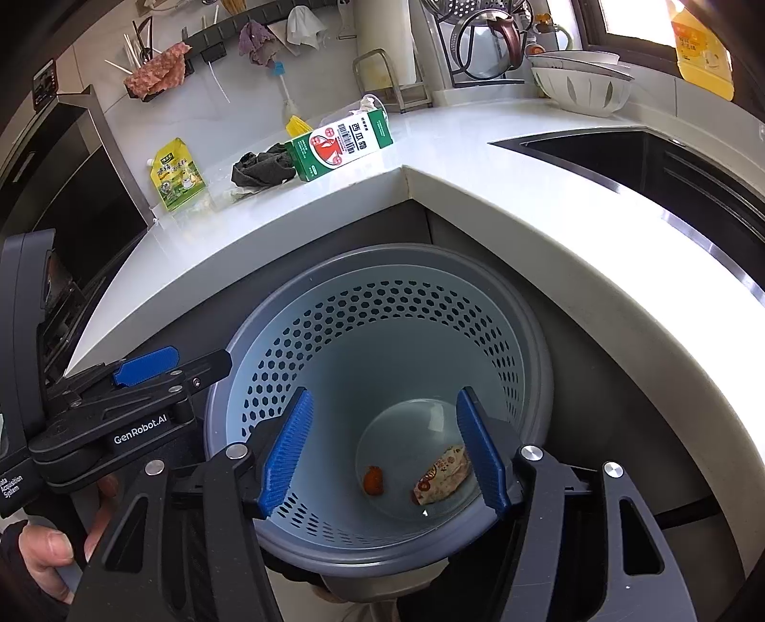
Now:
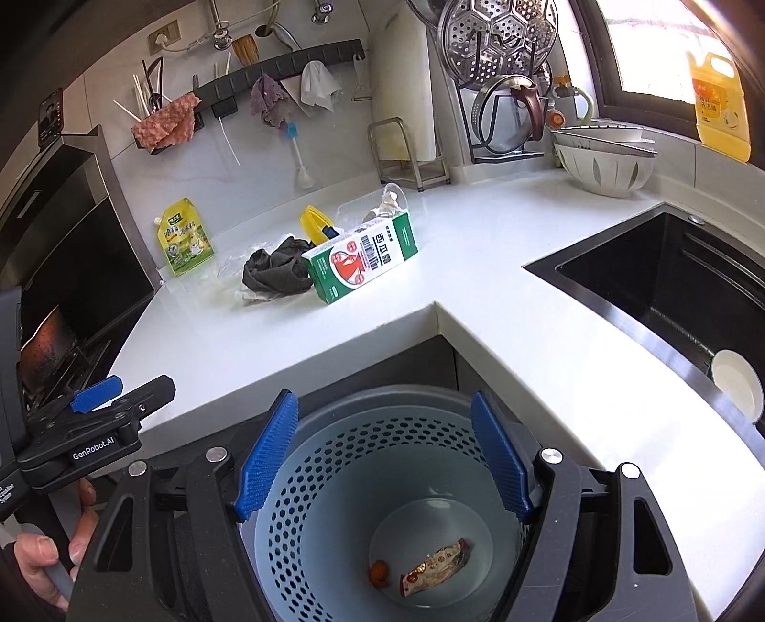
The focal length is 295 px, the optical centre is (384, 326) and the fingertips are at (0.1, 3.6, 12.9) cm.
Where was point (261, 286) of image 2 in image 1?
[249, 179]
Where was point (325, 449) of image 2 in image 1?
[304, 320]
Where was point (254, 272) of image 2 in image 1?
[242, 169]
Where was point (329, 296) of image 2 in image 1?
[309, 174]
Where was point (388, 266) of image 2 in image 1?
[364, 151]
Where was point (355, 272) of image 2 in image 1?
[333, 154]
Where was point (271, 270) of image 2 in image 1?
[257, 164]
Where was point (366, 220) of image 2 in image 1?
[344, 117]
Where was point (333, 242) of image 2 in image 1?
[314, 130]
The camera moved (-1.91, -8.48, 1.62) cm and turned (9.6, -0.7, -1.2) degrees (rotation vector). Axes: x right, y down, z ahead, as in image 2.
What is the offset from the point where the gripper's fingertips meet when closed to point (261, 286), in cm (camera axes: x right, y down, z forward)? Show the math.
Match in image 1: (249, 179)
Lens distortion: too large to triangulate
Estimated depth ~ 31.1 cm
Right of the camera ~ -13.8 cm
Down from the camera ~ -4.5 cm
Offset = (right, down, depth) - fingertips = (-13.8, -4.5, 31.1) - (0.1, 3.6, 12.9) = (-13.9, -8.1, 18.2) cm
Would closing now pinch that exact spot? no
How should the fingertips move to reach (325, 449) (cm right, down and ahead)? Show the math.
Match in image 1: (304, 320)
Lens distortion: too large to triangulate
Estimated depth ~ 28.4 cm
Right of the camera ~ -6.1 cm
Down from the camera ~ 12.8 cm
Offset = (right, down, depth) - fingertips = (-6.1, 12.8, 28.4) - (0.1, 3.6, 12.9) = (-6.2, 9.2, 15.5) cm
Would closing now pinch that exact spot? no
